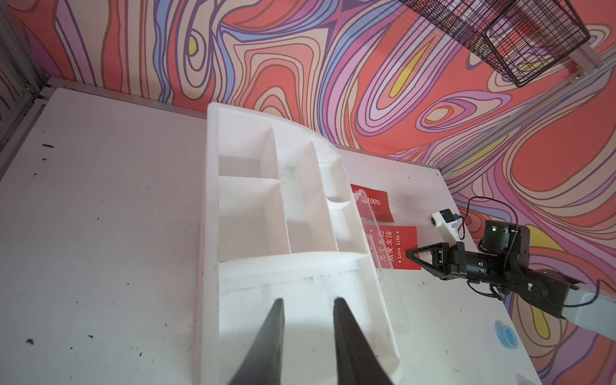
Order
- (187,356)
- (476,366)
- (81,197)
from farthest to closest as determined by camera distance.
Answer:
(476,366) → (81,197) → (187,356)

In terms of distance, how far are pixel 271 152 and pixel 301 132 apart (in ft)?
0.15

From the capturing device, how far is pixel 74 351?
0.863 ft

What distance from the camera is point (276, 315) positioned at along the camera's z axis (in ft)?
0.27

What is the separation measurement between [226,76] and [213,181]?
40.8 cm

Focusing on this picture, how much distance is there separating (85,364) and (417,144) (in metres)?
0.91

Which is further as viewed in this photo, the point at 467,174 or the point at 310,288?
the point at 467,174

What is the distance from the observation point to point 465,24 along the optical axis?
42.7 centimetres

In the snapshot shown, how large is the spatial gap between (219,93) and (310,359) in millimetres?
519

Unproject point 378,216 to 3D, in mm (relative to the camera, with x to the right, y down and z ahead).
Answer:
(191, 70, 599)

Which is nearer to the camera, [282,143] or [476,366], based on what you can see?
[282,143]

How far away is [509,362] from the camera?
55.3 cm

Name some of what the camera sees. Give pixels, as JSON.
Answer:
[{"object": "white organizer", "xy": [253, 206]}]

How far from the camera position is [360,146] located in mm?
732

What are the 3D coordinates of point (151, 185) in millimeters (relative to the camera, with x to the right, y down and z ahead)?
(-286, -7, 390)

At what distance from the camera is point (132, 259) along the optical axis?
1.077 ft

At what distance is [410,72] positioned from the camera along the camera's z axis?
542mm

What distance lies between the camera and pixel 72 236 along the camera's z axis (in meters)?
0.31
